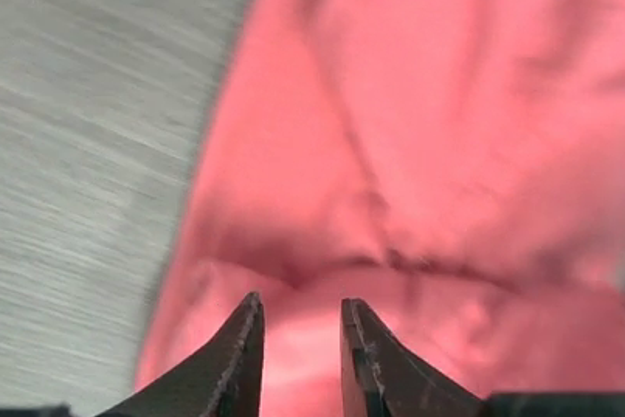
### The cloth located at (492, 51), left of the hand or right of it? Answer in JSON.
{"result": "right"}

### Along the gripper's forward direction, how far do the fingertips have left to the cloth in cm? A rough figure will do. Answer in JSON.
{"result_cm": 15}

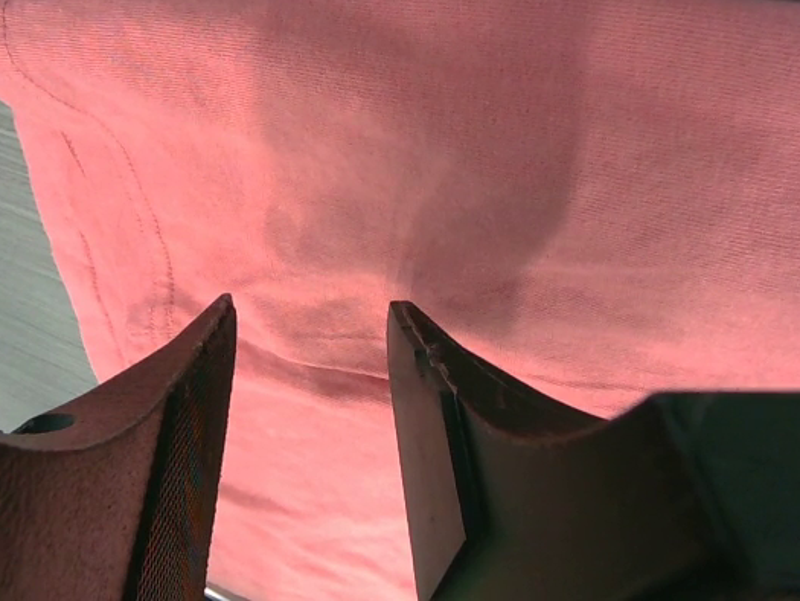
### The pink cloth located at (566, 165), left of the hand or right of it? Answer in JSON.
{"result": "right"}

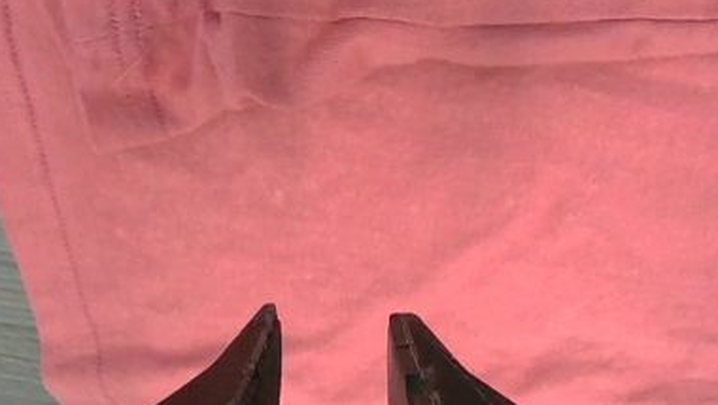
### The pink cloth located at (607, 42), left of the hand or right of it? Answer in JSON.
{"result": "right"}

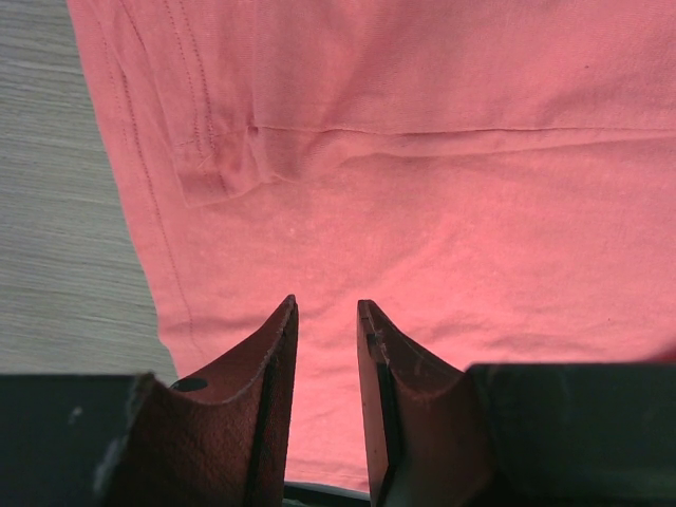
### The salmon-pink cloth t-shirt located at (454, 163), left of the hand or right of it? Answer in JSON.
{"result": "right"}

